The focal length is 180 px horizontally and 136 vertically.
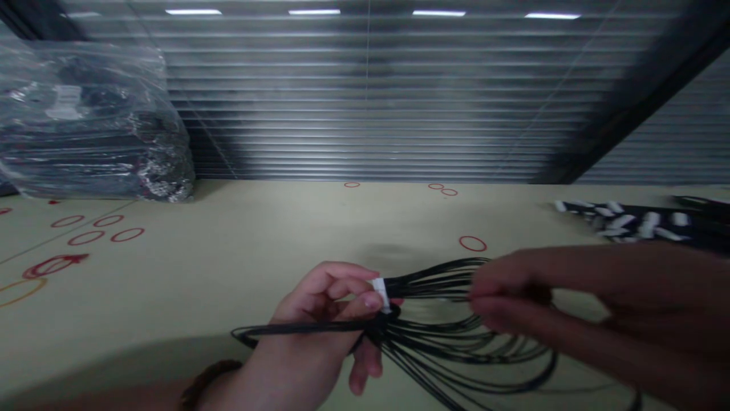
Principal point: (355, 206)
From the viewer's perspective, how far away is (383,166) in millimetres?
463

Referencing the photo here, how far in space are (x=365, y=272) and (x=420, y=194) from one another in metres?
0.336

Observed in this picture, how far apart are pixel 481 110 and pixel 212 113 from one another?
0.580 metres

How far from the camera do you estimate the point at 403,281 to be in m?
0.136

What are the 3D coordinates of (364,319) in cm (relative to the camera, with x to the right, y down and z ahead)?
(0.6, 10.0, 12.1)

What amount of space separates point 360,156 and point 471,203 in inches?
11.38

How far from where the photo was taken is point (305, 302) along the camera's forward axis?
12.8cm

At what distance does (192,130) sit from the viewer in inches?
16.58

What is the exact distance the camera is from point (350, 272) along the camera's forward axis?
137 mm

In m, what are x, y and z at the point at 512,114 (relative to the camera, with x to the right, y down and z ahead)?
(0.334, -0.262, 0.384)

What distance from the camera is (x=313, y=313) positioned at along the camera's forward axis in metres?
0.128

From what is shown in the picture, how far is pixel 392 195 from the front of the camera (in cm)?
41.7

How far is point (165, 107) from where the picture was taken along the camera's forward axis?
320 mm

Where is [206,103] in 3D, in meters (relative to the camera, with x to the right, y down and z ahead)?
(-0.315, -0.293, 0.384)

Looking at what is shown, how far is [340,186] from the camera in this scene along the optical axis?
1.504 feet

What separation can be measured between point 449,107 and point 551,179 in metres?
0.364
